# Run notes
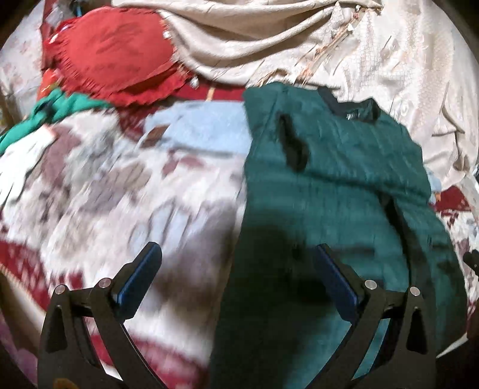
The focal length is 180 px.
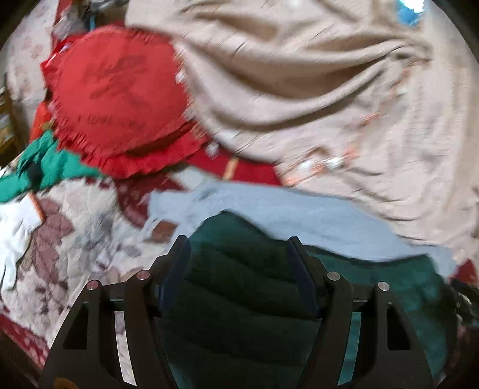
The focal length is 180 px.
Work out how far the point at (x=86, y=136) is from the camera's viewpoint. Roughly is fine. approximately 22 cm
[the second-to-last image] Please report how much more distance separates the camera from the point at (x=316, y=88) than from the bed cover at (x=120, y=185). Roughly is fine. approximately 11 cm
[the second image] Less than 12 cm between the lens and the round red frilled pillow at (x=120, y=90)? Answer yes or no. no
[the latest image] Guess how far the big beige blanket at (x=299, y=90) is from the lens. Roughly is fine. approximately 30 cm
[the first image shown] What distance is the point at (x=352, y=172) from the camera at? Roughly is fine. approximately 22 cm
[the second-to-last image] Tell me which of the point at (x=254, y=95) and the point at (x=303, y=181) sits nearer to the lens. the point at (x=303, y=181)
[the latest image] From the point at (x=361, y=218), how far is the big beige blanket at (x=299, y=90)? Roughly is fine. approximately 28 cm
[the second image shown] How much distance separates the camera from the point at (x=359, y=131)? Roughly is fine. approximately 29 cm
